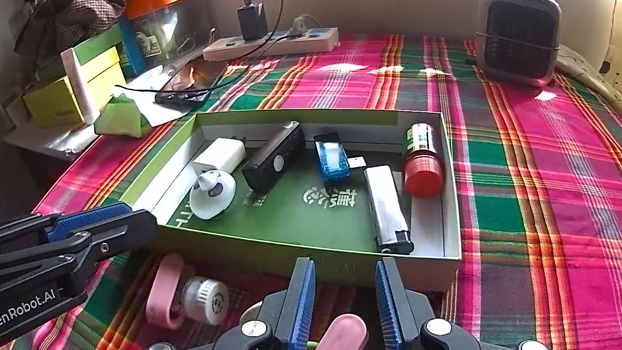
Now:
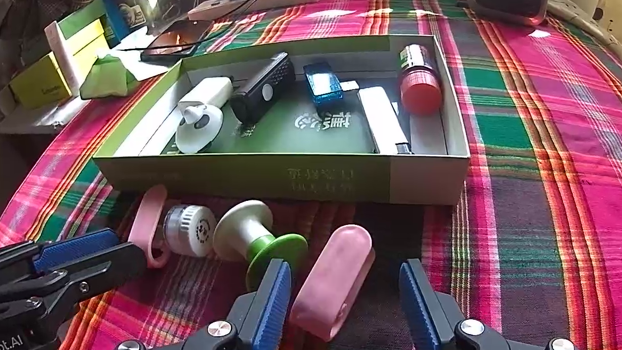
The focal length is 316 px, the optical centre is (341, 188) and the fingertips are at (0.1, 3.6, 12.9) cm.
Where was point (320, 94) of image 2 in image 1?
[329, 172]
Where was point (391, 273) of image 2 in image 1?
out of view
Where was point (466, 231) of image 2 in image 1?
[452, 317]
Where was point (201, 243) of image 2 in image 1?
[216, 313]
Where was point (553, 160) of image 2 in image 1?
[543, 245]
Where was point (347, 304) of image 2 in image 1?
out of view
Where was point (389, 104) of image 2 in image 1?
[393, 185]
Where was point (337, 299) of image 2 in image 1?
out of view
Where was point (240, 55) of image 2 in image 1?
[253, 117]
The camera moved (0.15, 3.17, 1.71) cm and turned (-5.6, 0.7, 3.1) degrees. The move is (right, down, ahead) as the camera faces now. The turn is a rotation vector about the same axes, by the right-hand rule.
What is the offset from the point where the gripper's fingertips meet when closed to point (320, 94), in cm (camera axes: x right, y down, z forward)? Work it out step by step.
Match in image 1: (329, 172)
Lens distortion: small
Without the rotation = (329, 172) rotated by (5.6, -0.7, -3.1) degrees = (323, 142)
Disparity in y = 142 - 94 = 48 px
Pixels from centre = 142 - 188 = -46 px
Depth = (focal length × move down - pixels from centre × move ahead) / disparity = (316 × 3.17 - (-46) × 1.71) / 48 = (1001.72 - (-78.66)) / 48 = 1080.38 / 48 = 22.5 cm
Right of the camera ≈ -1.5 cm
Down from the camera ≈ -6.9 cm
From the fingertips = (right, down, depth) - fingertips = (-1.5, -6.9, 22.5) - (0.1, 3.6, 12.9) = (-1.6, -10.5, 9.6) cm
If I closed now, would that point be between the fingertips? no
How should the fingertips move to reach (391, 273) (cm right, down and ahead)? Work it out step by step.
Match in image 1: out of view, so can't triangulate
Depth by eye ≈ 14.2 cm
Right of the camera = (x - centre x) × depth / focal length = (391 - 341) × 14.2 / 316 = 2.2 cm
Down from the camera = (y - centre y) × depth / focal length = (273 - 188) × 14.2 / 316 = 3.8 cm
From the fingertips = (right, down, depth) - fingertips = (2.2, 3.8, 14.2) - (0.1, 3.6, 12.9) = (2.1, 0.2, 1.3) cm
If I closed now, would that point be between the fingertips? maybe
